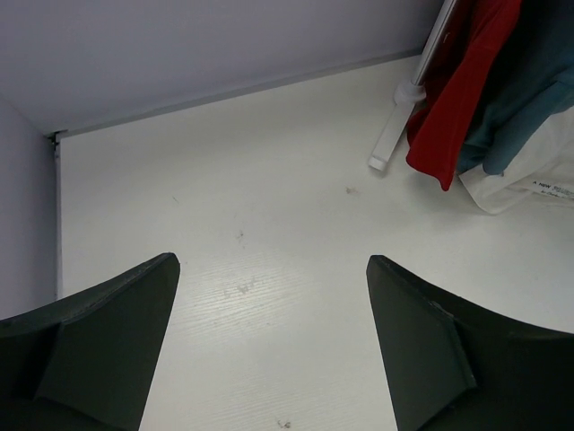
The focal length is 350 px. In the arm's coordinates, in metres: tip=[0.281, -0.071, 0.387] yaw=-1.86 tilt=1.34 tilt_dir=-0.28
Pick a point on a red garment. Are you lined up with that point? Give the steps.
Red garment: at (481, 24)
Spot straight below the gripper: (286, 353)
Offset right in the image ~ 0.200 m
Offset up in the image ~ 0.282 m
Image right, in the arm's axes = (cos(yaw), sin(yaw)) = (cos(-1.86), sin(-1.86)) = (-0.285, -0.958)
Image up, in the arm's axes = (-sin(yaw), cos(yaw)) = (0.958, -0.285)
Move = offset right * image right + offset up * image up = 0.200 * (-0.285, -0.958) + 0.282 * (0.958, -0.285) = (0.213, -0.272) m
Goal = tip + move = (0.281, -0.071) + (0.213, -0.272) = (0.494, -0.343) m
Distance to move = sqrt(0.213**2 + (-0.272)**2) = 0.345 m
Lined up (within 0.02 m)? 0.345 >= 0.02, so no
